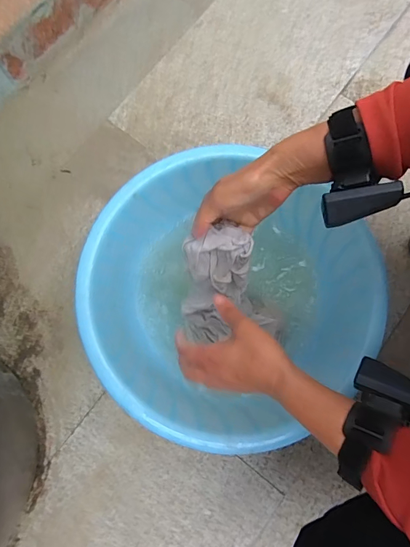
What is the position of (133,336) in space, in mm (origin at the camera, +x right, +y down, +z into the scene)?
(-97, 84, 491)

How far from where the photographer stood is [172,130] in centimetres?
63.4

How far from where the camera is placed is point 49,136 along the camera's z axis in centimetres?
62.9

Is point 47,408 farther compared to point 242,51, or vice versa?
point 242,51

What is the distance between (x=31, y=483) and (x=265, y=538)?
0.34m

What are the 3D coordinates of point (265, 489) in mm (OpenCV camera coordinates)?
(86, 308, 521)

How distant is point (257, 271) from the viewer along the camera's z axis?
543 mm

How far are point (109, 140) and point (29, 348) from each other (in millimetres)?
369

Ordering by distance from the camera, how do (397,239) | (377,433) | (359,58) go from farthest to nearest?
(359,58), (397,239), (377,433)

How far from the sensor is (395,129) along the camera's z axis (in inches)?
11.42

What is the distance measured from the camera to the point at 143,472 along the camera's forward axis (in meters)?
0.53

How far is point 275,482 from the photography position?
524 millimetres

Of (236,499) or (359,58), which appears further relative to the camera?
(359,58)

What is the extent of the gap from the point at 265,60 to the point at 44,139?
0.42 m

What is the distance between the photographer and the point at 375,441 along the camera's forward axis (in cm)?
27.6

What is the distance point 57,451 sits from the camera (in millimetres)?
532

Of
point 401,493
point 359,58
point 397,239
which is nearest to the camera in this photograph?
point 401,493

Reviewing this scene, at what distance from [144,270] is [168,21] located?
0.48 meters

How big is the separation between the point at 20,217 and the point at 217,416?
0.45 metres

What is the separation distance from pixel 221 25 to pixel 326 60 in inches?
7.98

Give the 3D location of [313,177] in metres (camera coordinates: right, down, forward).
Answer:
(0.105, -0.093, 0.353)

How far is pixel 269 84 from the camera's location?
2.120 ft
